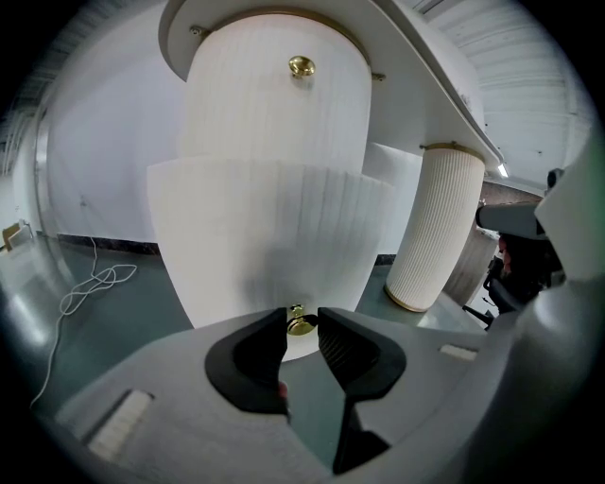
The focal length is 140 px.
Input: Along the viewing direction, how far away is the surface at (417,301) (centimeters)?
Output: 52.2 cm
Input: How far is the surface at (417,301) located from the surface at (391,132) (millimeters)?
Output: 740 mm
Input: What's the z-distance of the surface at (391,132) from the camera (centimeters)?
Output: 43.6 cm
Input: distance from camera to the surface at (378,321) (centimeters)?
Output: 7.1 cm
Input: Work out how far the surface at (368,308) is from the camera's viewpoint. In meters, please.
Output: 0.572 m
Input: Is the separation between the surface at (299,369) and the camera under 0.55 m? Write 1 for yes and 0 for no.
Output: 1
